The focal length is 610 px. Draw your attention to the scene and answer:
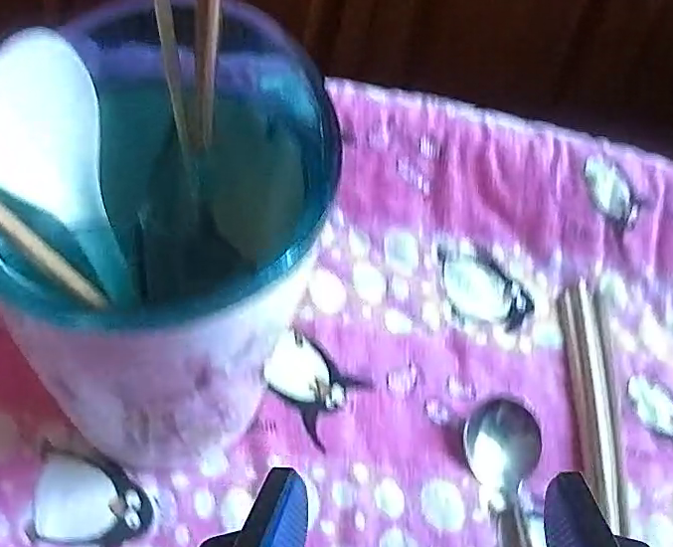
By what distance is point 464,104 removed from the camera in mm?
980

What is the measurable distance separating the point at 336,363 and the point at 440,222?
10.7 centimetres

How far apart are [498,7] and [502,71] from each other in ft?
0.387

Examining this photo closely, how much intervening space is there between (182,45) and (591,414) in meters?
0.247

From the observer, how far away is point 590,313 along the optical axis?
32.4cm

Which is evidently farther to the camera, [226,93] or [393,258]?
[393,258]

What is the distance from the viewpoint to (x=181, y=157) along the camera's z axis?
218 millimetres

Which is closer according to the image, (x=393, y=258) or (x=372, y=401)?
(x=372, y=401)

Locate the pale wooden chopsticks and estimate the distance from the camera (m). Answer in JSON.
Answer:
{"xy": [589, 377], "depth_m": 0.292}

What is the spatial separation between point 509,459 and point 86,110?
0.742 feet

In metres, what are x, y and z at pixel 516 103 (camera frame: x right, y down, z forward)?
(0.295, -0.293, 0.980)

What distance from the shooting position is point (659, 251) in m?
0.348

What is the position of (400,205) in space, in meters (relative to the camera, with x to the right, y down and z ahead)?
(0.034, -0.037, 0.333)

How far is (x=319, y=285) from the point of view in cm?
30.8

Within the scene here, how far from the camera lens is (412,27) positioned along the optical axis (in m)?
0.873

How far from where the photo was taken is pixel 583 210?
34.2cm

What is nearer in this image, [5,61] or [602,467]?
[5,61]

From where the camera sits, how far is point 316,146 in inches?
7.56
